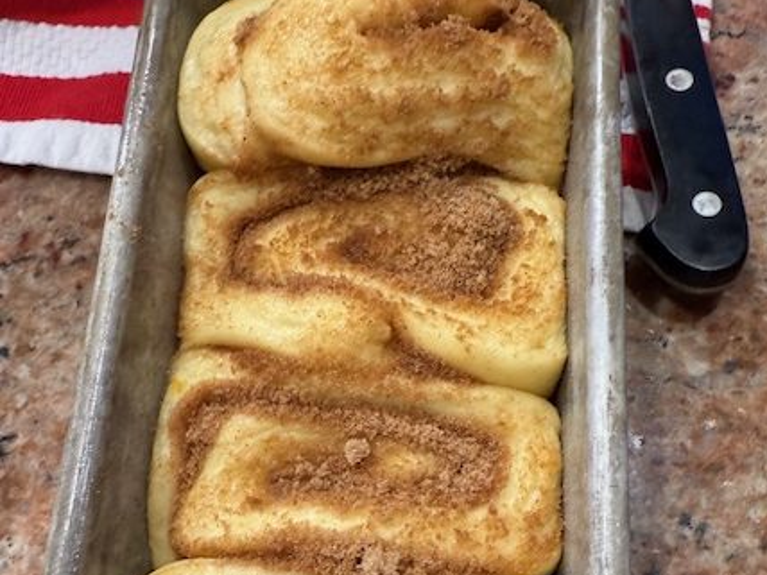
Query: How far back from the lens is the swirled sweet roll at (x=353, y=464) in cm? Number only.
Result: 38.7
